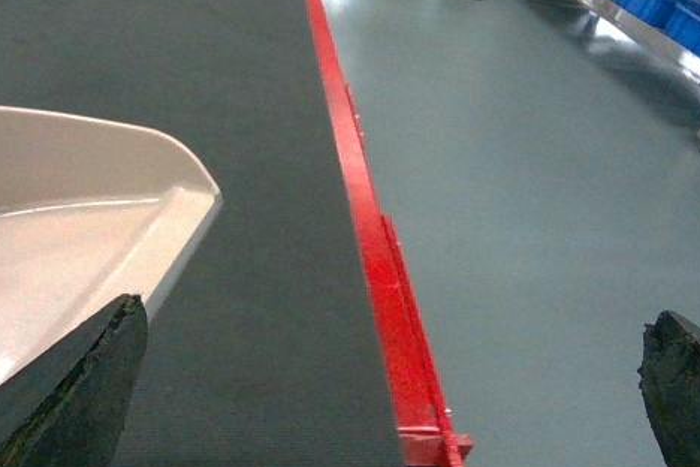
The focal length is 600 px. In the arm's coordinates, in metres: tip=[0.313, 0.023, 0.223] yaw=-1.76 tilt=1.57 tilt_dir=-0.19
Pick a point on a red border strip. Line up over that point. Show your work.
Red border strip: at (364, 228)
Spot straight below the gripper: below the picture
Gap right in the picture ≈ 0.054 m
Gap up in the picture ≈ 0.361 m
Picture right, in the arm's axes = (cos(yaw), sin(yaw)) = (cos(-1.76), sin(-1.76)) = (-0.188, -0.982)
Picture up, in the arm's axes = (-sin(yaw), cos(yaw)) = (0.982, -0.188)
Move = gap right × picture right + gap up × picture up = 0.054 × (-0.188, -0.982) + 0.361 × (0.982, -0.188) = (0.344, -0.121) m
New position = tip + move = (0.313, 0.023) + (0.344, -0.121) = (0.657, -0.098) m
Distance to move = √(0.344² + (-0.121)²) = 0.365 m
Lined up already (within 0.02 m)? 0.365 ≥ 0.02, so no
